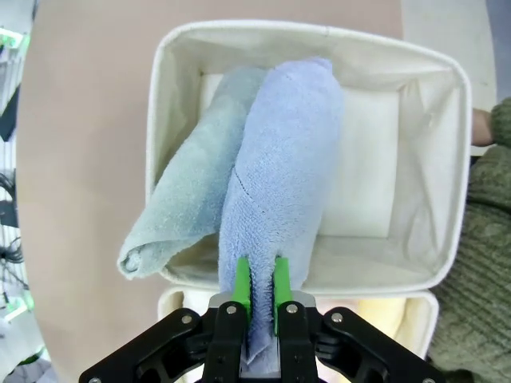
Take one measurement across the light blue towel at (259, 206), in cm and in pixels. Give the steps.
Real span: about 5.6 cm
Edges: (226, 198), (319, 223)
Span in the image = sqrt((319 - 226)^2 + (223 - 198)^2) = 96 px
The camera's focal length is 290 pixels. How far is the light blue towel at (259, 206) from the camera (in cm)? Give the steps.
Distance from the camera = focal length * real span / span in the image = 290 * 5.6 / 96 = 16.9 cm
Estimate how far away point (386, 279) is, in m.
0.252
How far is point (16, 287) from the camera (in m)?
0.552
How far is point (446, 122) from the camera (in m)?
0.238
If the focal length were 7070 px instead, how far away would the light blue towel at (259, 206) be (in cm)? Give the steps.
Distance from the camera = focal length * real span / span in the image = 7070 * 5.6 / 96 = 412.4 cm
